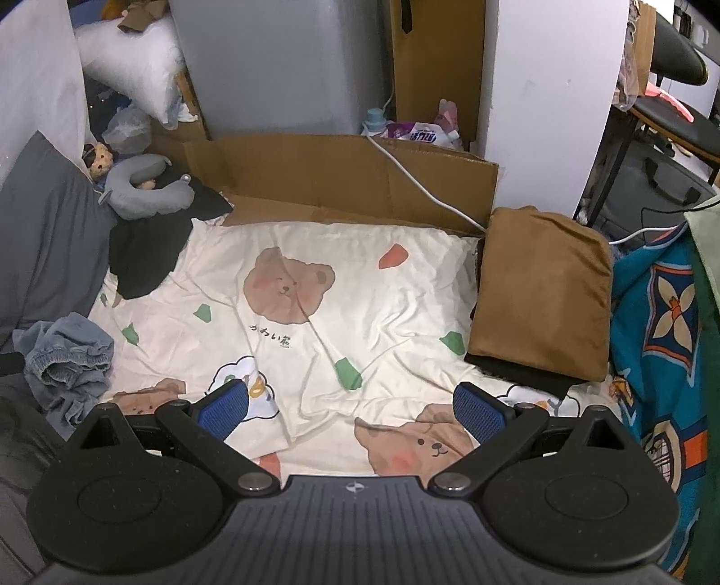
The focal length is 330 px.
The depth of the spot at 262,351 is 653 mm.
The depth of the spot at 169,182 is 891 mm.
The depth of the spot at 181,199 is 832 mm.
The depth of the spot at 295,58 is 605 mm.
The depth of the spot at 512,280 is 552 mm.
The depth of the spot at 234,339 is 681 mm.
